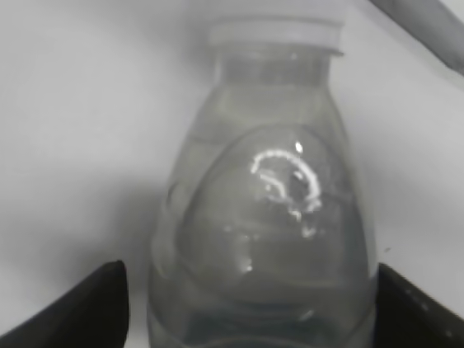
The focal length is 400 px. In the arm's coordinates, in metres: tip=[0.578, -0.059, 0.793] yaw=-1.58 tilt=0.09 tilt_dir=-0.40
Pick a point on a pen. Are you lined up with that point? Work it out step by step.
Pen: pixel (427, 20)
Where the gripper would land: (240, 258)
Gap right in the picture ≈ 0.055 m
Gap up in the picture ≈ 0.078 m
Picture right, in the arm's axes = (cos(yaw), sin(yaw)) = (cos(-1.58), sin(-1.58)) = (-0.009, -1.000)
Picture up, in the arm's axes = (-sin(yaw), cos(yaw)) = (1.000, -0.009)
Move = gap right · picture right + gap up · picture up = 0.055 · (-0.009, -1.000) + 0.078 · (1.000, -0.009) = (0.078, -0.056) m
Target = tip + move = (0.578, -0.059) + (0.078, -0.056) = (0.656, -0.115) m
Length of the move = √(0.078² + (-0.056)²) = 0.096 m
Lined up (within 0.02 m)? 0.096 ≥ 0.02, so no
